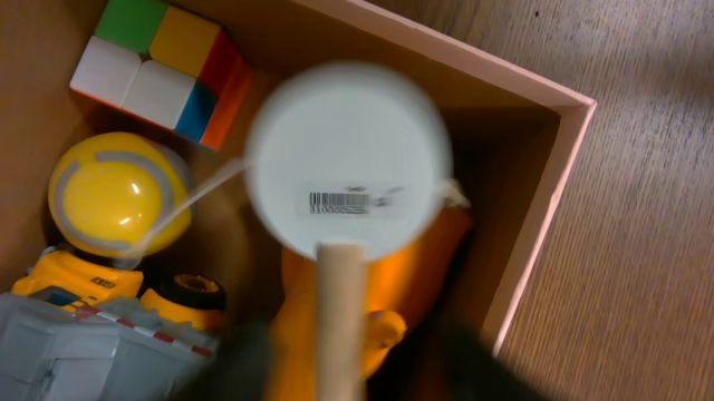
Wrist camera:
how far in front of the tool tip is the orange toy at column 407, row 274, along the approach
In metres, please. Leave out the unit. 0.038
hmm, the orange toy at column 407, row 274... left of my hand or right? right
